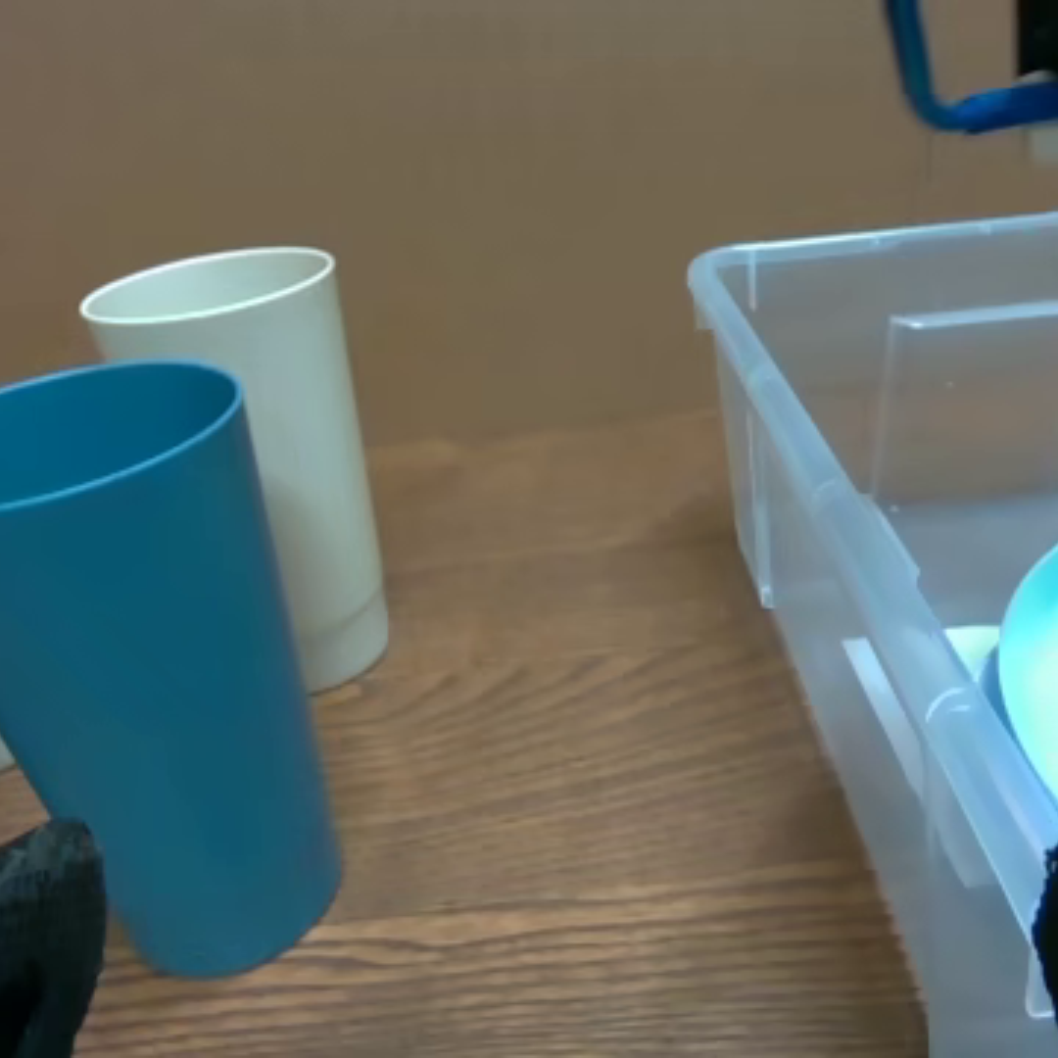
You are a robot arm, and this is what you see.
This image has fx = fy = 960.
**In which direction, right or left, would the blue cup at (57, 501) travel across the frame if it were taken away from the middle?**
Left

**If a pan meant to centre the container at (918, 380) went the wrong way, which edge of the view would the container at (918, 380) drift toward, left or right?**
Right

